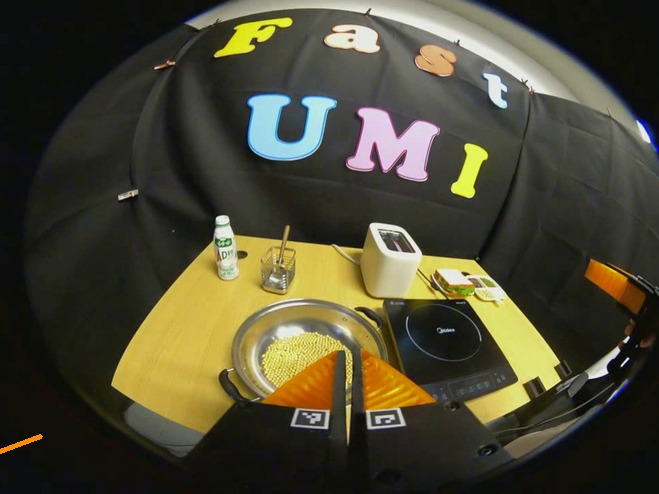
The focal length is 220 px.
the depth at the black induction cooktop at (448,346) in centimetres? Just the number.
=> 37.1
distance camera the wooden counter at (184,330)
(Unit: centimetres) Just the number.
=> 38.8
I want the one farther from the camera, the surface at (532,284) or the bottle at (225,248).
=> surface at (532,284)
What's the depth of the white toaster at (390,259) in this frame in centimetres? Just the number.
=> 53.7
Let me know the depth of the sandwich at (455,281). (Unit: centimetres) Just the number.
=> 61.5
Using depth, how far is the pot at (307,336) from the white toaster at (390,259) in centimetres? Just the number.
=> 28.7
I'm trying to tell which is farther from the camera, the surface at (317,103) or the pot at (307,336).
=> surface at (317,103)
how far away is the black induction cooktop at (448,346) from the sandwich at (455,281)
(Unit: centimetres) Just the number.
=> 30.9
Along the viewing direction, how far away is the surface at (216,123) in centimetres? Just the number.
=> 65.9
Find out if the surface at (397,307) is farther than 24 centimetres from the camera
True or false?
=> True.
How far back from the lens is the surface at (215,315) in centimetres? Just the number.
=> 45.7
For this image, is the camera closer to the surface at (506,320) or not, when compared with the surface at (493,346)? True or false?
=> False.
